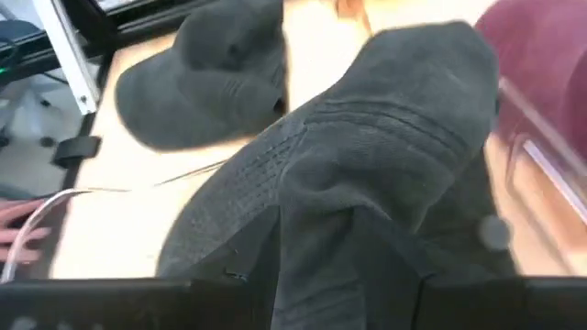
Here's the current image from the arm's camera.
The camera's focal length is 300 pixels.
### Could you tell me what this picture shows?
A gripper reaches over a pale wooden tabletop with dark grey caps on it and a maroon fabric item at the right edge.

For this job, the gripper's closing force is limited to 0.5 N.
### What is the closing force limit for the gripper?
0.5 N

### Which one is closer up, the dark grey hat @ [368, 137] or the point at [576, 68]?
The closer one is the dark grey hat @ [368, 137].

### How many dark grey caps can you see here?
Two

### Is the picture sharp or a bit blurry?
It is brightly lit but rather soft and blurry.

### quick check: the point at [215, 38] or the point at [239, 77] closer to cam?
Looks like the point at [239, 77].

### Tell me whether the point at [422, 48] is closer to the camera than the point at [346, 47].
Yes

